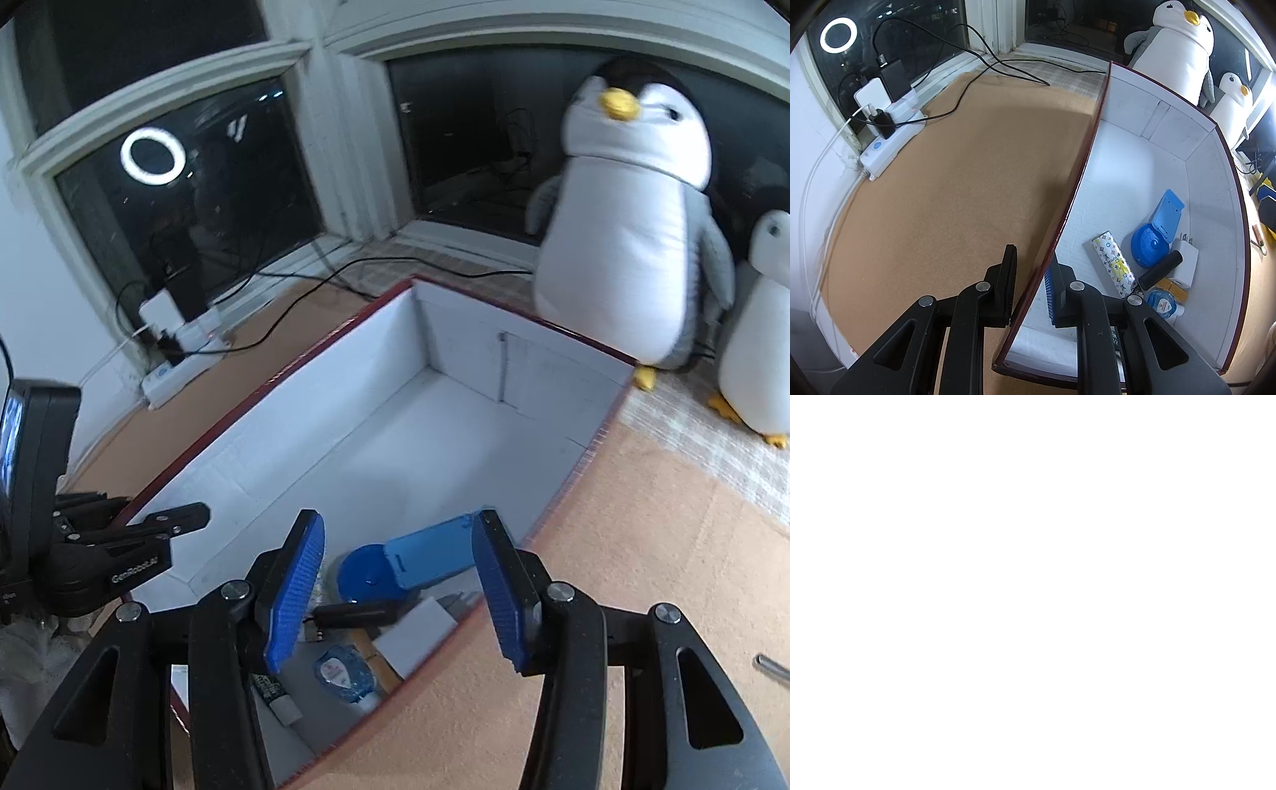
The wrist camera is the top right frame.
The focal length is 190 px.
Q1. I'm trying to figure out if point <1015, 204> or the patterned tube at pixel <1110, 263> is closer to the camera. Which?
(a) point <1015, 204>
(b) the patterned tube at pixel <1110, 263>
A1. b

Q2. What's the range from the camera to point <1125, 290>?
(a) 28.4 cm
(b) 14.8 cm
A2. b

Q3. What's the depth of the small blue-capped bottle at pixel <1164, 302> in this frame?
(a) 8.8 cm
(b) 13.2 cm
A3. b

